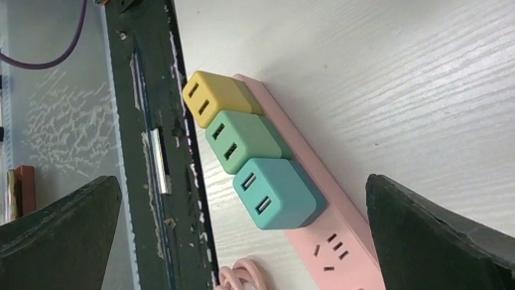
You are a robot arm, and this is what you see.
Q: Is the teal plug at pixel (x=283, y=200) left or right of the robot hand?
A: right
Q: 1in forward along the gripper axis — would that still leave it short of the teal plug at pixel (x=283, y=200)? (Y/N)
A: Y
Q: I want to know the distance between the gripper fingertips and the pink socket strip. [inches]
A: 5
